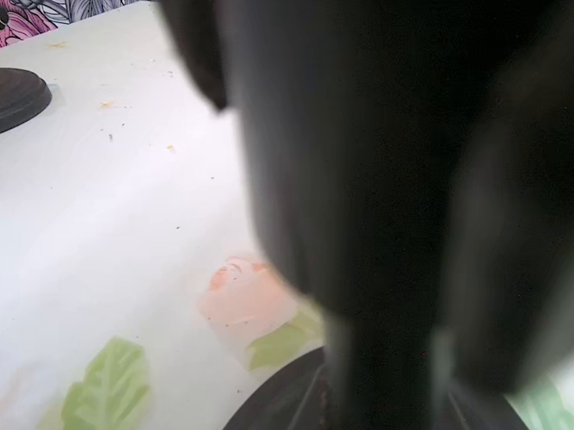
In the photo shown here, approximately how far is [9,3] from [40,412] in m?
0.554

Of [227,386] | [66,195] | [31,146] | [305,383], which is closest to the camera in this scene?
[305,383]

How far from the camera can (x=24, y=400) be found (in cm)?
18.3

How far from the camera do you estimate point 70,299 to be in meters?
0.217

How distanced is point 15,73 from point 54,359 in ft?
1.005

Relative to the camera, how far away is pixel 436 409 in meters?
0.073

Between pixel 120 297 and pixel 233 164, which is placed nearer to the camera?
pixel 120 297

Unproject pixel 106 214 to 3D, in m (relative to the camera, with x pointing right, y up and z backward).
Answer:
(-0.101, 0.003, -0.263)

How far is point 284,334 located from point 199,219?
9.5cm

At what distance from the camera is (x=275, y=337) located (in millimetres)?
180

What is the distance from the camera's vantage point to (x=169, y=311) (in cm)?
20.1

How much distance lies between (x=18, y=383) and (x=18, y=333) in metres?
0.026

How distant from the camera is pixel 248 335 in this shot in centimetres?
18.4

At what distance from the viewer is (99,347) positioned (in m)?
0.194

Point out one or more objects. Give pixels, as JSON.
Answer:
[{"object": "pole", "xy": [378, 400]}]

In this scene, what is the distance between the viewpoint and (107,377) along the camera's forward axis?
7.21 inches

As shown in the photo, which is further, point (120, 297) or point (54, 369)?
point (120, 297)

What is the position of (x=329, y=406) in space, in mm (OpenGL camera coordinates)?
(8, -31, -74)
